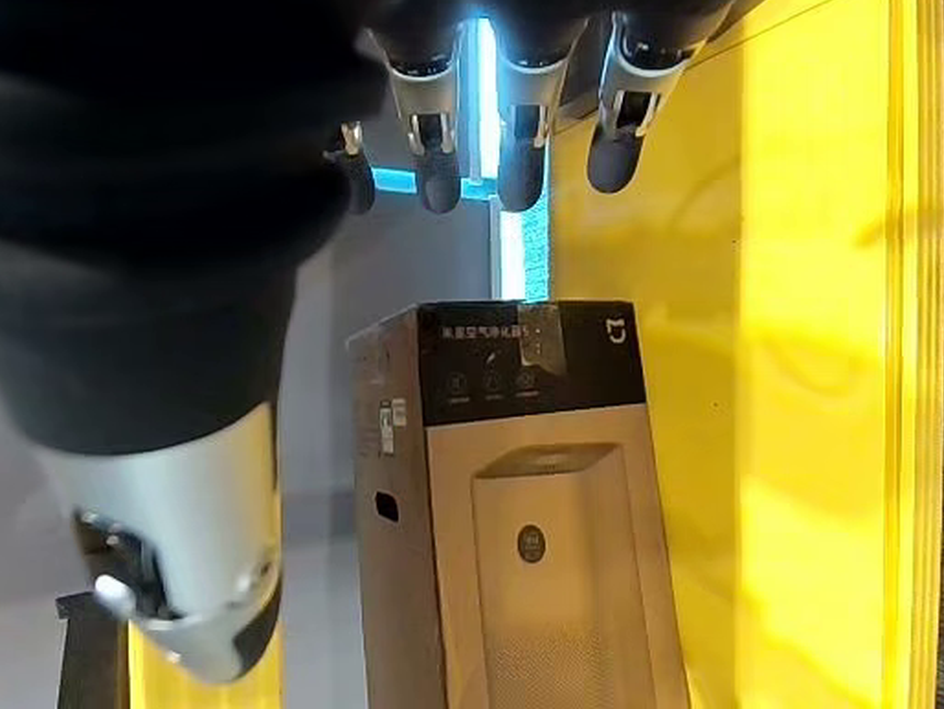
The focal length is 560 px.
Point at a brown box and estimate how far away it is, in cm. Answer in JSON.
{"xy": [518, 579], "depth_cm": 51.8}
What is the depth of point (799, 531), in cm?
46.0
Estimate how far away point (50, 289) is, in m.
0.057
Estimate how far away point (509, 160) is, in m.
0.156
